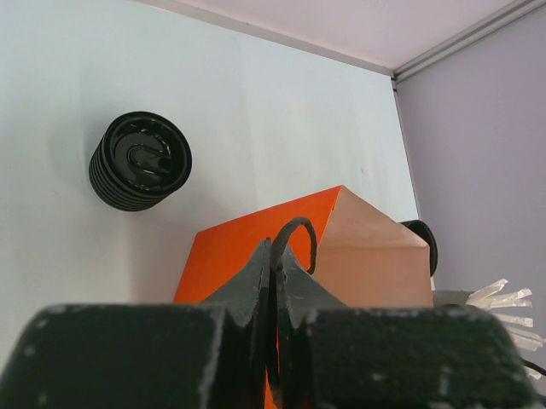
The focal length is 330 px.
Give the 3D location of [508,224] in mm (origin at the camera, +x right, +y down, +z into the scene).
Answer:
(486, 37, 688)

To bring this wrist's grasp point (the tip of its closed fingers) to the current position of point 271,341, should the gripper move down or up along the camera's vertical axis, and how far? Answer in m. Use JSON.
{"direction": "down", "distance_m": 0.019}

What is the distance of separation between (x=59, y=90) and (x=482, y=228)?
80.6cm

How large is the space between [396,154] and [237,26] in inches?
17.14

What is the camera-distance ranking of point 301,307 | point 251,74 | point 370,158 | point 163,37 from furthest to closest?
point 370,158, point 251,74, point 163,37, point 301,307

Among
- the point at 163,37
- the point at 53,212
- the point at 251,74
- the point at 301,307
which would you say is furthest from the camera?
the point at 251,74

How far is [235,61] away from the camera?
53.3 centimetres

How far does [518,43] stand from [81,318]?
86.9 centimetres

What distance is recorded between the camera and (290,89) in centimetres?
59.6

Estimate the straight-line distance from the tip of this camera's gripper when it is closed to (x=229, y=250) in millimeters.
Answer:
189

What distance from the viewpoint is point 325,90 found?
0.651 m

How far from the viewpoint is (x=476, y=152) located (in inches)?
28.71

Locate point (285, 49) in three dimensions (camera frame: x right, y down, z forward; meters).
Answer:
(0.017, -0.288, 0.607)

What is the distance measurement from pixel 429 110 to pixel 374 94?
0.523 ft

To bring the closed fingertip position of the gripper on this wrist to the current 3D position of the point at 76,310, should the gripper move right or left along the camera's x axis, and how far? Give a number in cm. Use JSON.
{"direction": "left", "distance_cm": 1.9}

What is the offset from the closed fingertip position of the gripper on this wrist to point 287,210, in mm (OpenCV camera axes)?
(11, -15, 132)

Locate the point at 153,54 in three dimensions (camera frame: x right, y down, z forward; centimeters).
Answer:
(-16.8, -20.9, 45.2)

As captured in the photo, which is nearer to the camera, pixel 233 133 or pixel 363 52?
pixel 233 133

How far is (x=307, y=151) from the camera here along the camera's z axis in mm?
591

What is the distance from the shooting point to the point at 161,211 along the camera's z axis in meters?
0.419

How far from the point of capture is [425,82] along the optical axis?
2.657 ft

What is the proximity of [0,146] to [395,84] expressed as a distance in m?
0.815

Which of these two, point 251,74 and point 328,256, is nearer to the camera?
point 328,256

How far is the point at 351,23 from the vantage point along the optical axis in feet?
2.056

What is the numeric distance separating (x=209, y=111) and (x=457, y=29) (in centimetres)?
58.8

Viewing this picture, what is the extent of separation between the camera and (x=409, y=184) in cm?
76.7

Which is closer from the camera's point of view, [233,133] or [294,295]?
[294,295]
